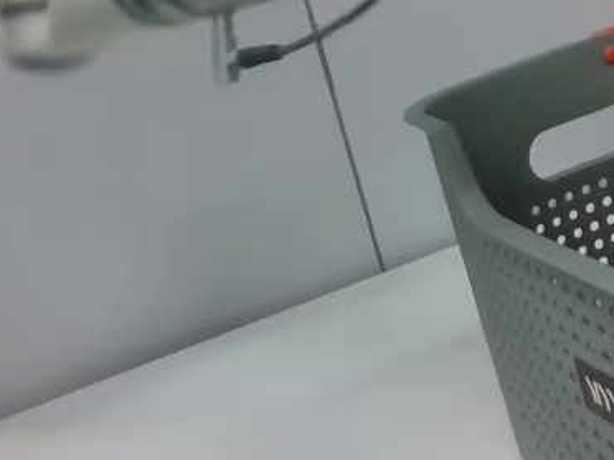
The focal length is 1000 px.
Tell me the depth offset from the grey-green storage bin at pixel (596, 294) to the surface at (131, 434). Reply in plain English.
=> 14.7 inches behind.
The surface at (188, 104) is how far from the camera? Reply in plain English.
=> It's about 31.4 inches away.
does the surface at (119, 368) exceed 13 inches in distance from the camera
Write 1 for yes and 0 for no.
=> 1
